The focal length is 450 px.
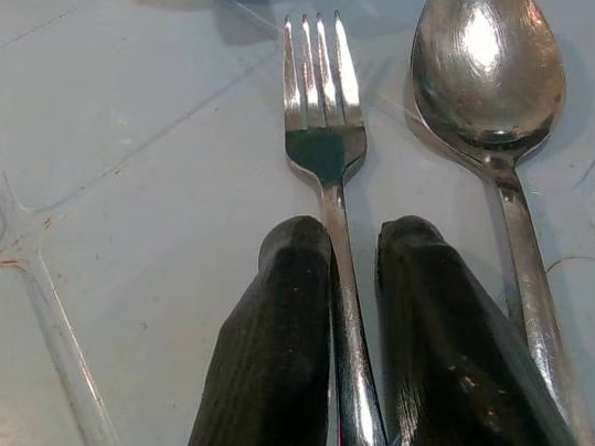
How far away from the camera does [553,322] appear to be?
8.7 centimetres

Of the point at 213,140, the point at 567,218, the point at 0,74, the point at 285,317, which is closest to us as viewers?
the point at 285,317

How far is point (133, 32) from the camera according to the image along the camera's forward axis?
0.17 m

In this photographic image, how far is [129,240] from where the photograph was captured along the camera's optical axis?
4.47 inches

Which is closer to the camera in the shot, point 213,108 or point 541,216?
point 541,216

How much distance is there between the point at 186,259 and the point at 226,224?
0.043 feet

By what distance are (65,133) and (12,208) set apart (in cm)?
3.0

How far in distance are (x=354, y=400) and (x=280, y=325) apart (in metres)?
0.03

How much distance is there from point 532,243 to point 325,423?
0.06 metres

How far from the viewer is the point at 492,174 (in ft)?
0.35

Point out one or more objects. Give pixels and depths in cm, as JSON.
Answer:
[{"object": "fork", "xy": [328, 147], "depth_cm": 11.9}]

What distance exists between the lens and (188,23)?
168mm

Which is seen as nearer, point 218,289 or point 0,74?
point 218,289

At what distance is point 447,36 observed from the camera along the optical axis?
11.6 cm

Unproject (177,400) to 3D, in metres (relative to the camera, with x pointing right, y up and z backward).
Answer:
(-0.024, -0.035, -0.089)

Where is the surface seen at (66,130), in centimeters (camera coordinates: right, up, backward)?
(-7.3, 2.9, -14.1)

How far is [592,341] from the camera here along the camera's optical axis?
8.5 centimetres

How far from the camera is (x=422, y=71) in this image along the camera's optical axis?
0.12 metres
